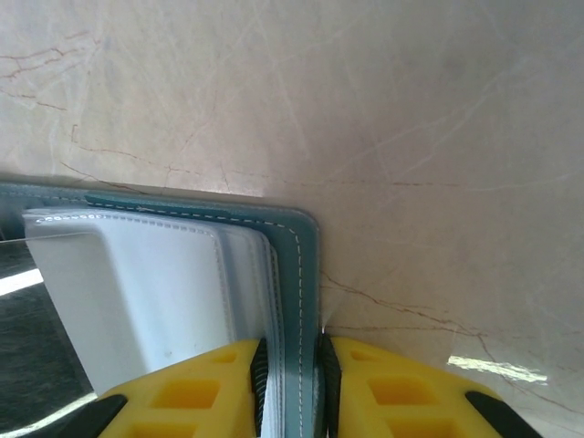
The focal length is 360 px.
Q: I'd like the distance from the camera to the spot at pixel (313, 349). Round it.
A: Depth: 4 in.
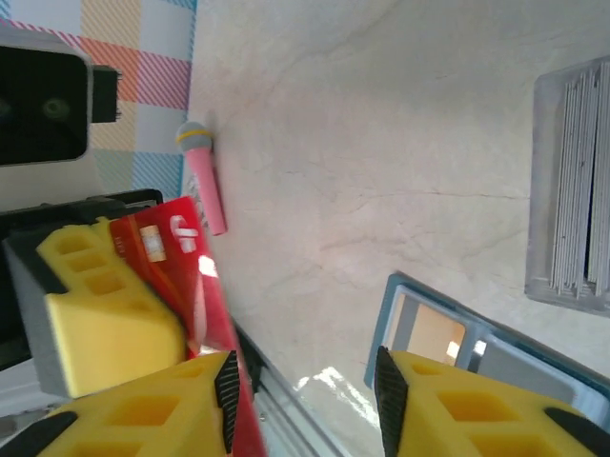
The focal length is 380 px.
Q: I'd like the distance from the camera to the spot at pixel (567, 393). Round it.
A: Depth: 8 in.
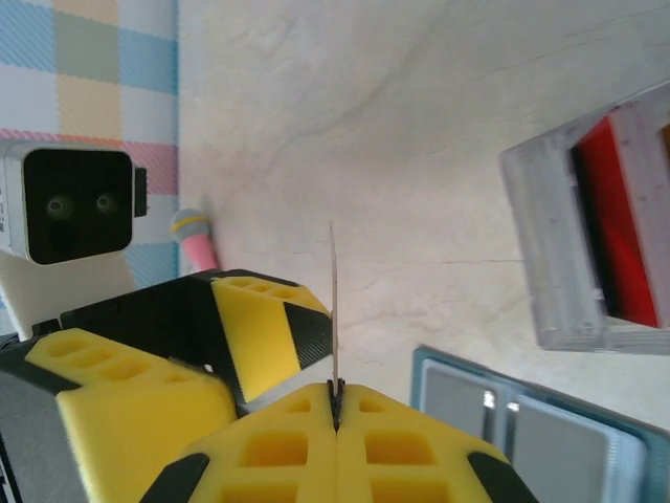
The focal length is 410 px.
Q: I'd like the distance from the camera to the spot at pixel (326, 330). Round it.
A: Depth: 6 in.
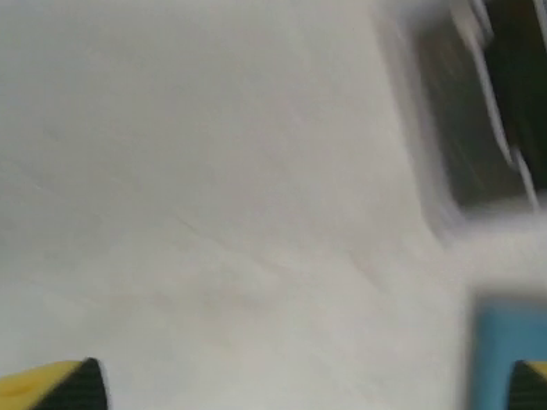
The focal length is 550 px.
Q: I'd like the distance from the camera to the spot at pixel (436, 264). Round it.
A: Depth: 9 in.
